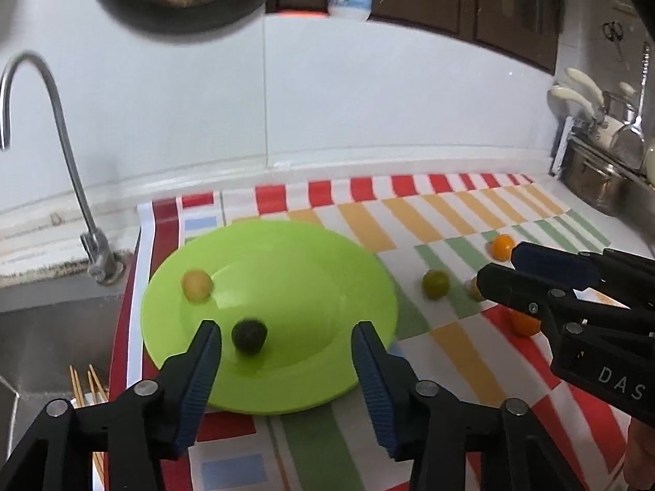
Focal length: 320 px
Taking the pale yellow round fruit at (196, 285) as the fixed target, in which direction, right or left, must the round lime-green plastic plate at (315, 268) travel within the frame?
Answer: Left
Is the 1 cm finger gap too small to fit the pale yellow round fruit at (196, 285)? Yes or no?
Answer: Yes
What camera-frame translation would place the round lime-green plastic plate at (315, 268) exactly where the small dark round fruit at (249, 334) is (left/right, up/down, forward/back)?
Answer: Left by 5.6 cm; down by 4.4 cm; back by 8.2 cm
